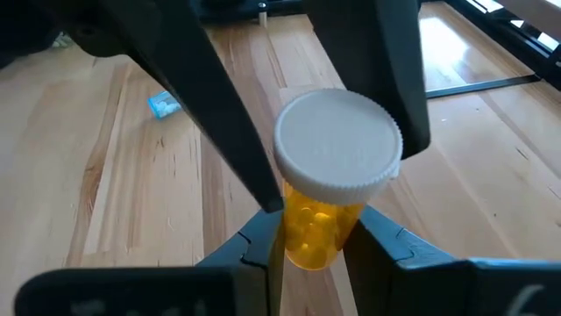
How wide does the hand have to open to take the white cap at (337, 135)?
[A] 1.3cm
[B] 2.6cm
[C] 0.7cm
[B]
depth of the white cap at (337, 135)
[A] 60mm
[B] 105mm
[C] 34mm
[A]
